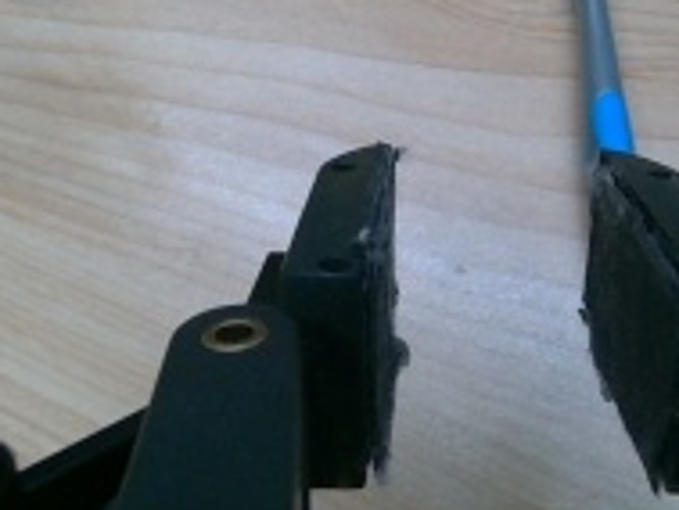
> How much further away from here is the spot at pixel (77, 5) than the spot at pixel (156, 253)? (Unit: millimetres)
Approx. 33 millimetres
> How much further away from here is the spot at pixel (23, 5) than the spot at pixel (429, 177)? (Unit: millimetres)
Approx. 34 millimetres
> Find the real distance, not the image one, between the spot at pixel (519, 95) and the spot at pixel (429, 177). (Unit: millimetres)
Approx. 30 millimetres
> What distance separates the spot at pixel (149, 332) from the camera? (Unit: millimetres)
Approx. 153 millimetres
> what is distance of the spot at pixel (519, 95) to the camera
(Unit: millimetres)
Approx. 169 millimetres
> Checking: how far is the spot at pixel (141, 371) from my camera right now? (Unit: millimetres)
Approx. 150 millimetres
